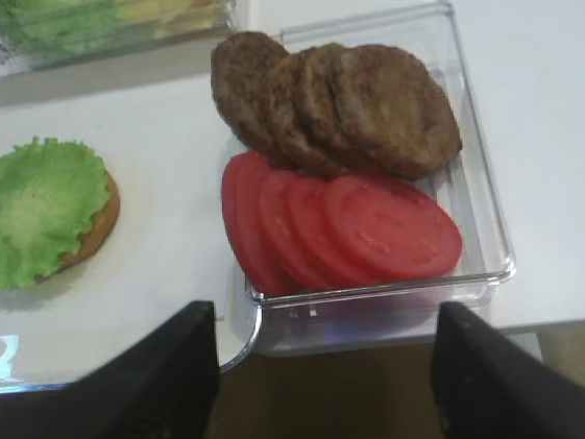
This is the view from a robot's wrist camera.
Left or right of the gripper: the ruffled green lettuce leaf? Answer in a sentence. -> Pretty sure it's left.
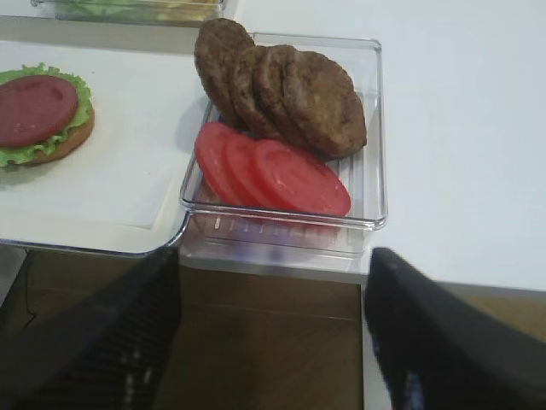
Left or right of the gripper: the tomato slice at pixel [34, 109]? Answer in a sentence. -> Pretty sure it's left.
